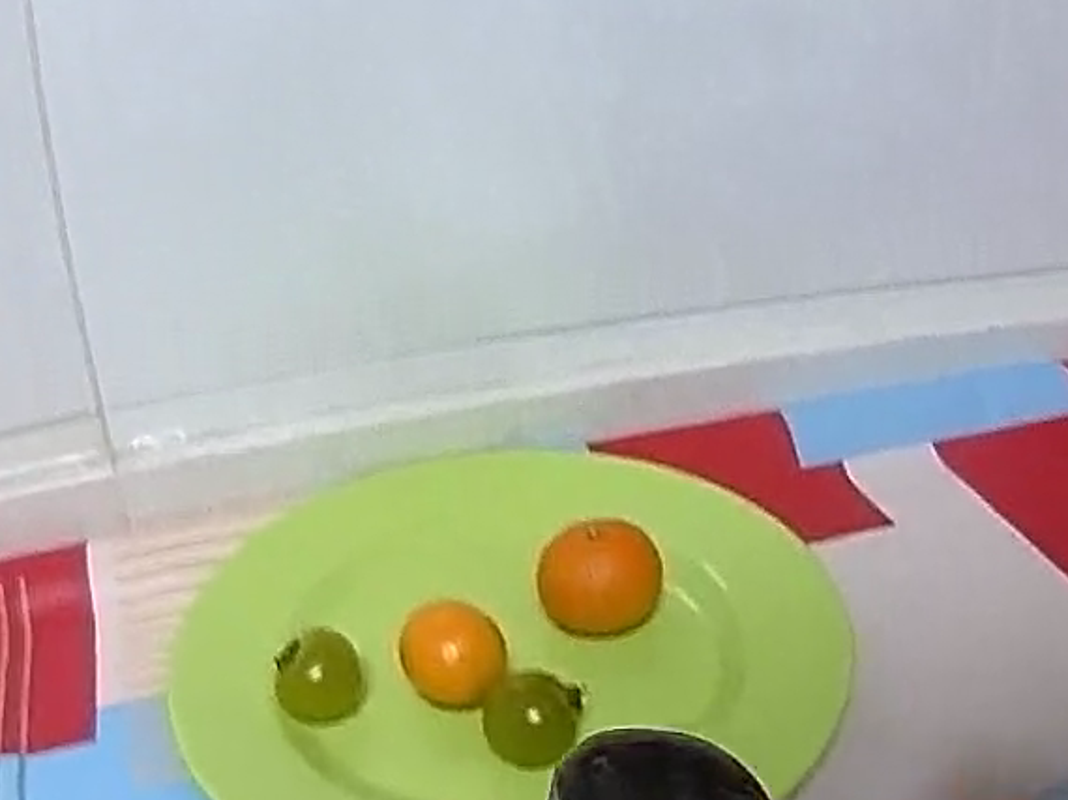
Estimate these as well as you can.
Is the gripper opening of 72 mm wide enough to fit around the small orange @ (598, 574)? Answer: Yep
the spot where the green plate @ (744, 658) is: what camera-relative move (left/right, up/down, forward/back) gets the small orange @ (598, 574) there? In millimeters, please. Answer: Right 48 mm, down 27 mm and back 4 mm
